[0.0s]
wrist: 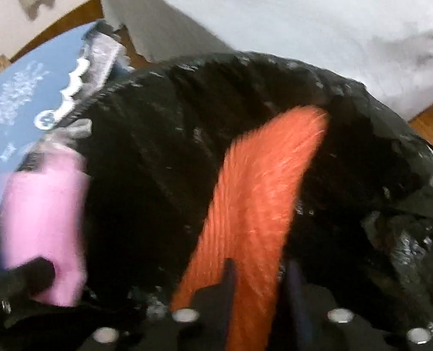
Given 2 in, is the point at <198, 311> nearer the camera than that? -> No
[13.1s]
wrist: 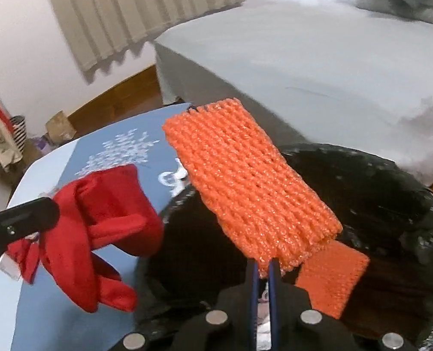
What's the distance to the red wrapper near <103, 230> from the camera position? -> Looks like 6.2 in.
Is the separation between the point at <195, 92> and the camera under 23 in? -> No
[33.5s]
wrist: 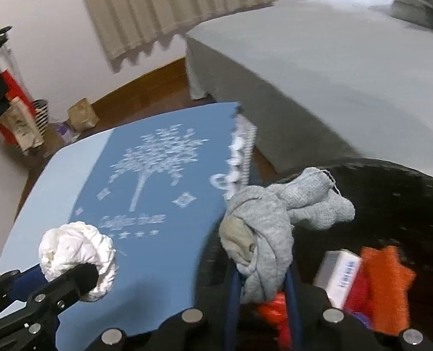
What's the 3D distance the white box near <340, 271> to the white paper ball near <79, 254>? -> roughly 12.0 in
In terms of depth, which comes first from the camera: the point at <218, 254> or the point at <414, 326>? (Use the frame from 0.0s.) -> It looks like the point at <414, 326> is nearer.
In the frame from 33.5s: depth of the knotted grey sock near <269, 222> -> The knotted grey sock near <269, 222> sits about 4.1 in away.
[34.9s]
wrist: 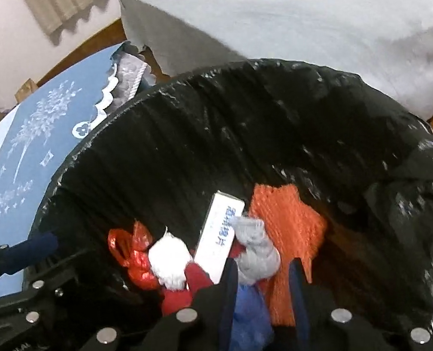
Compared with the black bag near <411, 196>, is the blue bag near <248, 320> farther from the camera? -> Yes
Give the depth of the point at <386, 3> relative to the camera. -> It's about 13.8 in away.
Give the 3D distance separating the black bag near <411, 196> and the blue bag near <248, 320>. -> Close to 6.6 in.
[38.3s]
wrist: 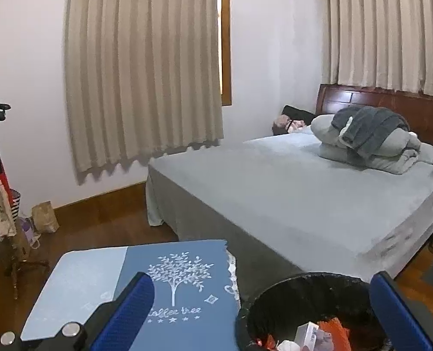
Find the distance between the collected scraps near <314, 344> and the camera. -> The collected scraps near <314, 344> sits about 19.5 in away.
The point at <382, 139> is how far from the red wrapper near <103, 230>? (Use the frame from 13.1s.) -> 18.7 in or so.
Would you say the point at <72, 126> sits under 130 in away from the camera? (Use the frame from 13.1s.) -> Yes
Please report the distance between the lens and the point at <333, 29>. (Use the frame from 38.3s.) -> The depth is 96.7 in.
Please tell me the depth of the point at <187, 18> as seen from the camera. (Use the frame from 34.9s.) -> I'd estimate 22.6 in.
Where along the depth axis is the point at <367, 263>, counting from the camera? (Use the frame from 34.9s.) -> Roughly 5.2 in from the viewpoint.
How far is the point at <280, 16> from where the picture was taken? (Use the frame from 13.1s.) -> That's 46.0 in.
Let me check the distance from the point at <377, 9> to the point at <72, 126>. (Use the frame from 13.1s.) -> Somewhere around 98.0 in.
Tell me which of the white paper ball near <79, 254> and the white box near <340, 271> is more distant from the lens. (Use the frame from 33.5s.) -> The white box is deeper.
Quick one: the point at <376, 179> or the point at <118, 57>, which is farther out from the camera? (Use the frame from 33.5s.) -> I'd go with the point at <118, 57>.
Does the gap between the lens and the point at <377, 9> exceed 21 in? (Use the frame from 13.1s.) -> Yes
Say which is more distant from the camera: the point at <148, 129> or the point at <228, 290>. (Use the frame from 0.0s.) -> It would be the point at <148, 129>.
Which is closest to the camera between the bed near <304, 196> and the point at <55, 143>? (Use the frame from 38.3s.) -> It looks like the bed near <304, 196> is nearer.
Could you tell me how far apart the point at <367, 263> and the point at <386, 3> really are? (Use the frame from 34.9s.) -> It comes to 20.0 in.
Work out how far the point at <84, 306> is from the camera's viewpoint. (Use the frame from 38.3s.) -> 22.6 in or so.
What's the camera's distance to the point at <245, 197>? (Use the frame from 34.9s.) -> I'd estimate 11.4 in.
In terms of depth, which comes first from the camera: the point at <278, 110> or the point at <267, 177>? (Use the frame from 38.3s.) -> Closer: the point at <267, 177>
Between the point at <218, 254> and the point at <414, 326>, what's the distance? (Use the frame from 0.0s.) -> I get 4.5 in.
